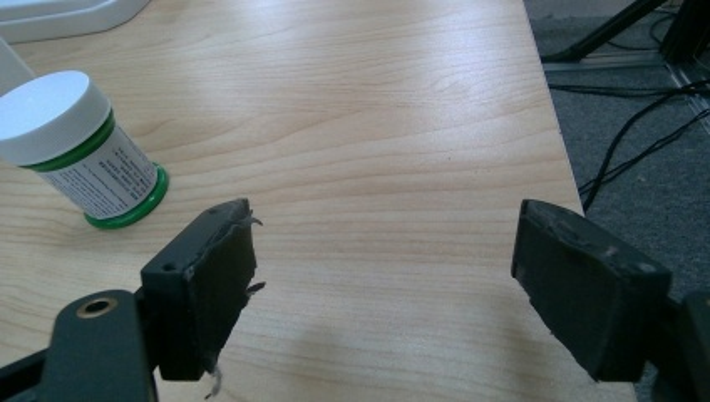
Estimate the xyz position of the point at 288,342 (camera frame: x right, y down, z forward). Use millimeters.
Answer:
(-21, 45, 114)

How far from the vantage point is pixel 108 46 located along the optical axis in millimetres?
286

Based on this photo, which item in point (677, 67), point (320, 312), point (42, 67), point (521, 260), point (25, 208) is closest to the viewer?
point (521, 260)

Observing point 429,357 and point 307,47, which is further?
point 307,47

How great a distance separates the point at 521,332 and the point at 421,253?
39 mm

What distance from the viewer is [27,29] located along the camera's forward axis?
1.023ft

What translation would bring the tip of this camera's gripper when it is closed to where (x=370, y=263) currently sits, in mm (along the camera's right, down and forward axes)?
(-3, 15, 14)

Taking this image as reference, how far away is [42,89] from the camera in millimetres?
133

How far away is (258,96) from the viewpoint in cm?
20.4

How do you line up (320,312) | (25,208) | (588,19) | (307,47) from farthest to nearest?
(588,19) > (307,47) > (25,208) > (320,312)

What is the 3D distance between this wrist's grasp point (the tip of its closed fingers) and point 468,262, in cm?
3.3

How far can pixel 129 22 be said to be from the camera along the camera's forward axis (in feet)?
1.014

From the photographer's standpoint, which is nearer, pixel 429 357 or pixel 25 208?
pixel 429 357

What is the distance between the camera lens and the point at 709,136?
87.0 cm

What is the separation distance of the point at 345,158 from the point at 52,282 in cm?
13.0

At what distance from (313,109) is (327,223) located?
7.4 centimetres

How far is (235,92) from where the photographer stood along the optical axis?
0.210 meters

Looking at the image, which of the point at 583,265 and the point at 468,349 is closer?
the point at 583,265

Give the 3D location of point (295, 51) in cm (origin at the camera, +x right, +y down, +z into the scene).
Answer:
(-3.7, -9.4, 22.9)

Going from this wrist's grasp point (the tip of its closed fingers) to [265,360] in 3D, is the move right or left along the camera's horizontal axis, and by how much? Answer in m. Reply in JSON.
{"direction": "left", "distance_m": 0.036}

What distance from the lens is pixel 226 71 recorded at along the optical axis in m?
0.228

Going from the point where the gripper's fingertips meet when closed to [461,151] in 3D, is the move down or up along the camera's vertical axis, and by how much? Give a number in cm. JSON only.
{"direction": "up", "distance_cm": 2.7}

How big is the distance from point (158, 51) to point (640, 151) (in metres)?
1.035

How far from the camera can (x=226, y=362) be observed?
0.373 ft

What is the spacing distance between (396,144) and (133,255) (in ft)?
0.391

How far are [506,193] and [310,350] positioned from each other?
0.291ft

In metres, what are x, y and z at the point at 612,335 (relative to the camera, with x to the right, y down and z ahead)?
(0.045, 0.024, 0.063)
